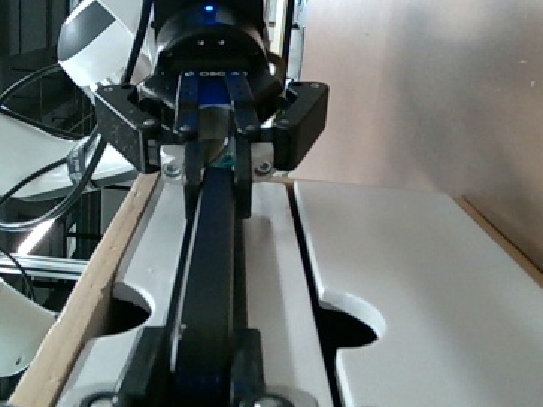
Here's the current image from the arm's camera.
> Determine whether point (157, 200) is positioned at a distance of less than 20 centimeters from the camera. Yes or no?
No
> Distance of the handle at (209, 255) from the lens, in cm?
That's 18.4 centimeters.
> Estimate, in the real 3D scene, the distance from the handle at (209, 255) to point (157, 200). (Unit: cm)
It's about 12.1 centimeters.
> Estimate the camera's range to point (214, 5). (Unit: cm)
Roughly 34.7 centimeters from the viewpoint.
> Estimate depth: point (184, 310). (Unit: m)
Looks like 0.154 meters.
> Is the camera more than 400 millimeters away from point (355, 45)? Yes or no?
Yes
